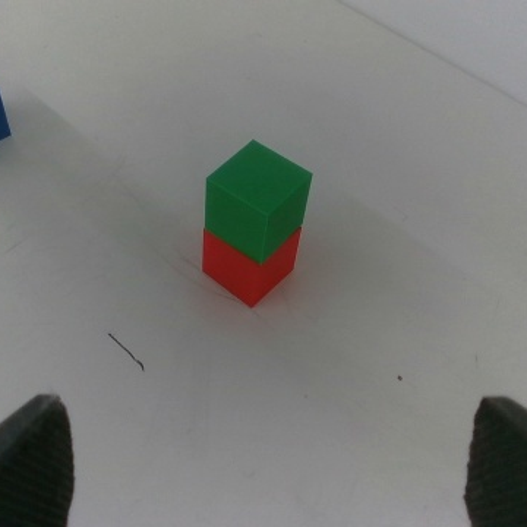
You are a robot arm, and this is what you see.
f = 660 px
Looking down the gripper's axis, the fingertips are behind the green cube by 297 millimetres.
